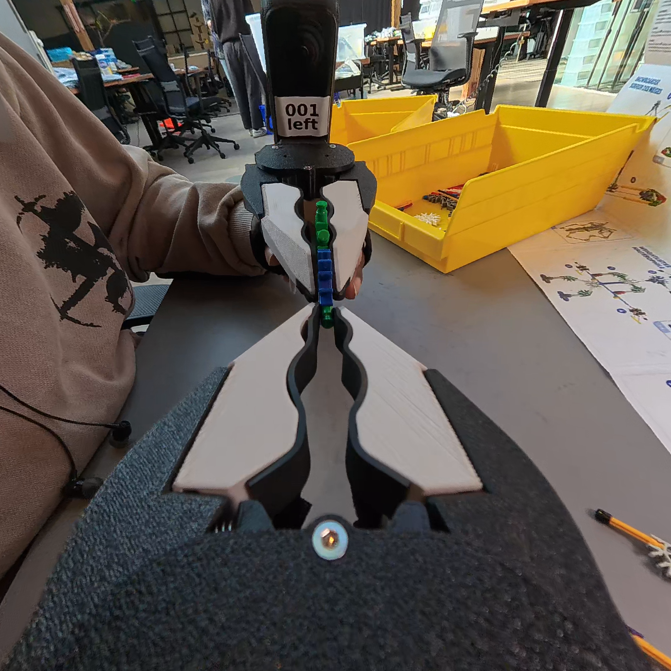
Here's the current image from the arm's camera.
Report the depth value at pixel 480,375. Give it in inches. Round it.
10 in
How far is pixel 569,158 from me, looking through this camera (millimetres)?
326 mm
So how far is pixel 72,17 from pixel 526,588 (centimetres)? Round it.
803 cm
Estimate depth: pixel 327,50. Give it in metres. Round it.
0.19 m
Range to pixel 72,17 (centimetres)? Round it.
482 cm
